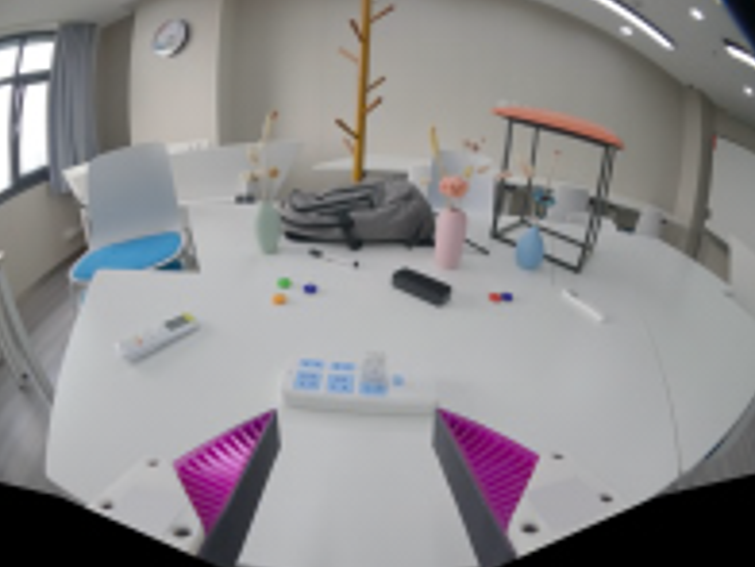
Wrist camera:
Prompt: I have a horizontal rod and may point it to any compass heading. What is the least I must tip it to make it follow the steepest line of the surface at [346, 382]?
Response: Roughly 1 degree

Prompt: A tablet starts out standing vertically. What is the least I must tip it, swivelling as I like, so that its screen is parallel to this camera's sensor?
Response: Roughly 28 degrees

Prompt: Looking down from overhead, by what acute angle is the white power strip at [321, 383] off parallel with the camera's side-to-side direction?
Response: Roughly 0 degrees

